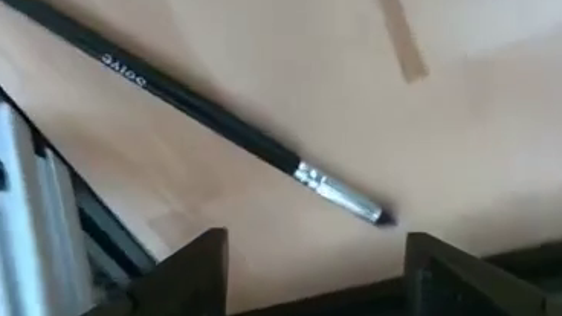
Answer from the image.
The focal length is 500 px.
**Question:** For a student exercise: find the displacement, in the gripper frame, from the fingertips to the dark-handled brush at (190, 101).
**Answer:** left 1.3 inches, up 1.0 inches, forward 1.4 inches

